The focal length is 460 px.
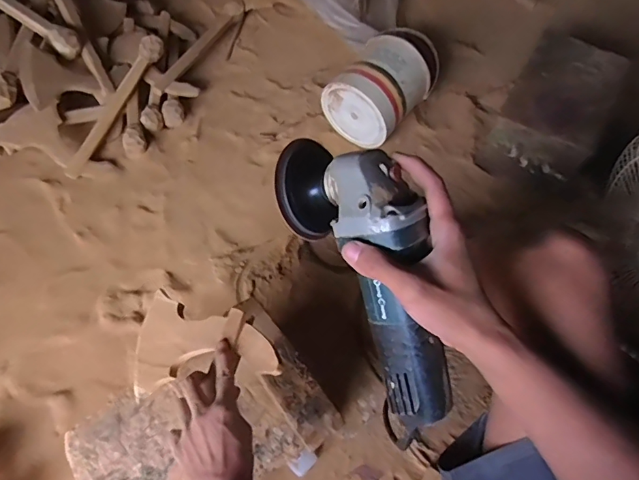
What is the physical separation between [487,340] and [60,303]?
819 mm

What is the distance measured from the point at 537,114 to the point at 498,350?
731 millimetres

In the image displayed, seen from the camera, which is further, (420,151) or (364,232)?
(420,151)

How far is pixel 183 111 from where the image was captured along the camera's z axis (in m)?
1.114

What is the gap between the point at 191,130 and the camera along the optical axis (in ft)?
3.637

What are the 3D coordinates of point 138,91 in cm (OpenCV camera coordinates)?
(-42.9, -35.3, 109.8)

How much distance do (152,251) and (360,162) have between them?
27.41 inches

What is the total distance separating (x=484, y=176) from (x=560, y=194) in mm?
165

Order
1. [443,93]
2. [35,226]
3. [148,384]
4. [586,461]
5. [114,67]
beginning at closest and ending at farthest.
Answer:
[586,461], [148,384], [35,226], [114,67], [443,93]

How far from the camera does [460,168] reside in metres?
1.098

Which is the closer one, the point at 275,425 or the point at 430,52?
the point at 275,425

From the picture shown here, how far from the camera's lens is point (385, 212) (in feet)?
1.212

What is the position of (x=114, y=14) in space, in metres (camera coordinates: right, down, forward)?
(-0.506, -0.554, 1.138)

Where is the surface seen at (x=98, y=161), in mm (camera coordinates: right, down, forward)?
(-500, -177, 1047)

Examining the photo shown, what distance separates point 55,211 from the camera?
38.92 inches

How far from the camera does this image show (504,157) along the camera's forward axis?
1.012 metres

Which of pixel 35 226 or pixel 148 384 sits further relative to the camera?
pixel 35 226

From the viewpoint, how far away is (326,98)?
3.444 ft

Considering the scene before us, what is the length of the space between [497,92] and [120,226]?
96.0cm

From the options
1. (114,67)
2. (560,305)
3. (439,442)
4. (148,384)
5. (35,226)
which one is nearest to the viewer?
(560,305)

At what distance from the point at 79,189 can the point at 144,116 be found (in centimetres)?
21.9

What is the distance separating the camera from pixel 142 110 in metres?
1.078

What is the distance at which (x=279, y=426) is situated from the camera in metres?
0.633
